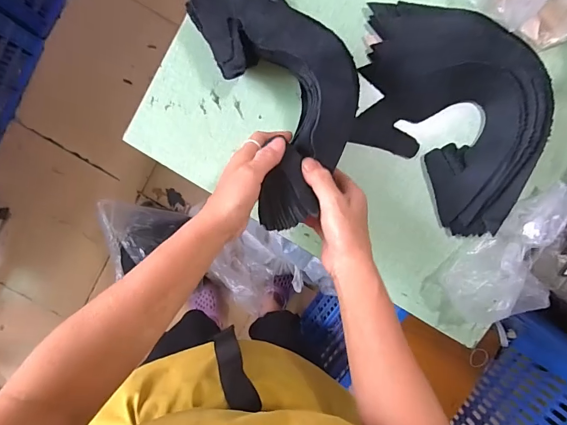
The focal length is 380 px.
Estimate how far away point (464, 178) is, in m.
0.41
